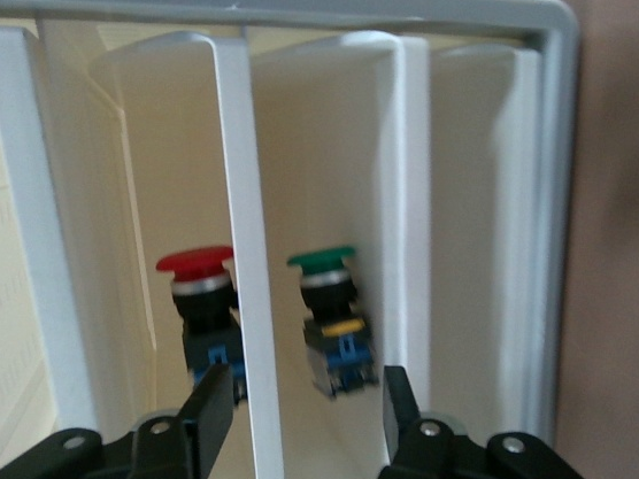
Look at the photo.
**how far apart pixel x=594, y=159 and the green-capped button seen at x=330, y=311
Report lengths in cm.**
About 14.8 cm.

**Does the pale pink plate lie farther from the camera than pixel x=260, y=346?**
Not in this picture.

